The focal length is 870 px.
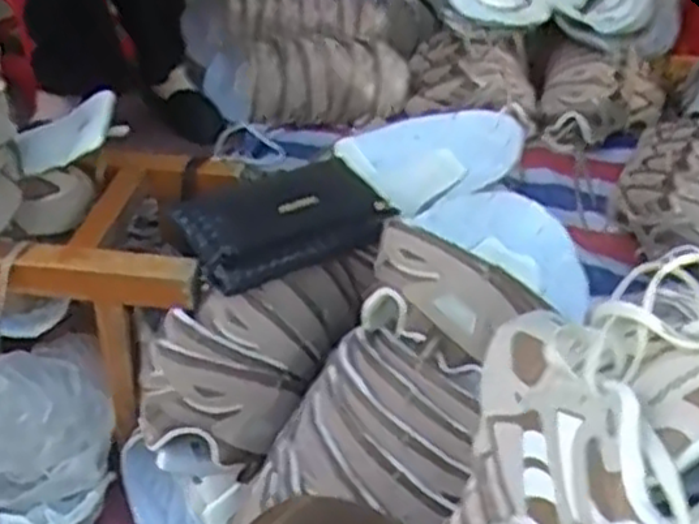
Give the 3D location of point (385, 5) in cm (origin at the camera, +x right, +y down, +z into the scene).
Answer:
(6.9, -48.9, 166.0)

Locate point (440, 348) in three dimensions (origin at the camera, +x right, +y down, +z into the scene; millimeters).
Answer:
(79, 75, 755)

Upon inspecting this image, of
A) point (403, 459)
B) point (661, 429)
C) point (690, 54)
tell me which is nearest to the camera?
point (661, 429)

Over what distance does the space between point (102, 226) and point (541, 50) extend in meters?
0.943

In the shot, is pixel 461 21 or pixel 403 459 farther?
pixel 461 21

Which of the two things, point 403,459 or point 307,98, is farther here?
point 307,98

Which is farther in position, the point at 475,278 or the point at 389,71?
the point at 389,71

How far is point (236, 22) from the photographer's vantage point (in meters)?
1.644

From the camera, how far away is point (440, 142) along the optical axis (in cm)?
102.4

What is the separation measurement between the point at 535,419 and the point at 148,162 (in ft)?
1.945

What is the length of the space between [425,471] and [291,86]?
905 millimetres

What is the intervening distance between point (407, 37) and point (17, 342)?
1026 millimetres

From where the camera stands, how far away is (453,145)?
102.1 centimetres

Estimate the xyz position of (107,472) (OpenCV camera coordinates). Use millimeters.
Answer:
(-252, 219, 912)

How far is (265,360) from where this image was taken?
816 millimetres

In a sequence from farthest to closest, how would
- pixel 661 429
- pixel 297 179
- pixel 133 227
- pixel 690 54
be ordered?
pixel 690 54
pixel 133 227
pixel 297 179
pixel 661 429

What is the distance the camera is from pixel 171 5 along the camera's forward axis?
141.6 cm

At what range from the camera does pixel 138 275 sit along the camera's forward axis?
0.817m

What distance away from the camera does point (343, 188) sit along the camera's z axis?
2.812ft

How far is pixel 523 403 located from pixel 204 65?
52.85 inches

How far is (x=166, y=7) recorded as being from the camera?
4.618 ft

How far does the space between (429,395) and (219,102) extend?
3.632ft

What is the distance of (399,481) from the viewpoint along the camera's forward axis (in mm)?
737
